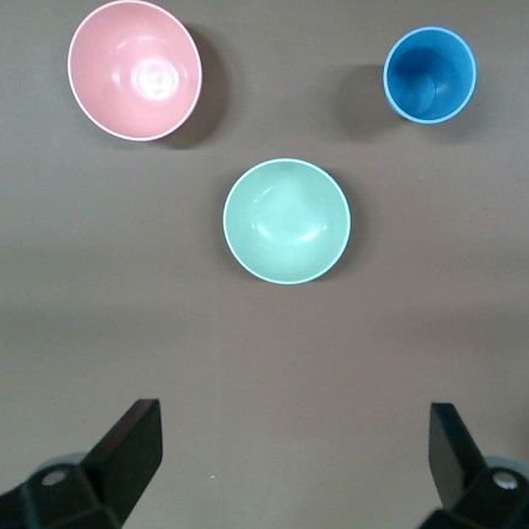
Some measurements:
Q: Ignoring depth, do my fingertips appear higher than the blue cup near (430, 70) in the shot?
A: No.
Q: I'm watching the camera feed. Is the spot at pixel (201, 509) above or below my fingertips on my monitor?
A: The spot at pixel (201, 509) appears below the fingertips in the image.
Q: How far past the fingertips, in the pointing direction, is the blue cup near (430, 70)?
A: Projected onto the approach axis, the distance from the fingertips to the blue cup near (430, 70) comes to 34.4 centimetres.
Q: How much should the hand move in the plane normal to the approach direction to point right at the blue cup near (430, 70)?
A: To center the blue cup near (430, 70) on the tool axis, the gripper moves 12.0 centimetres right and 20.5 centimetres up.
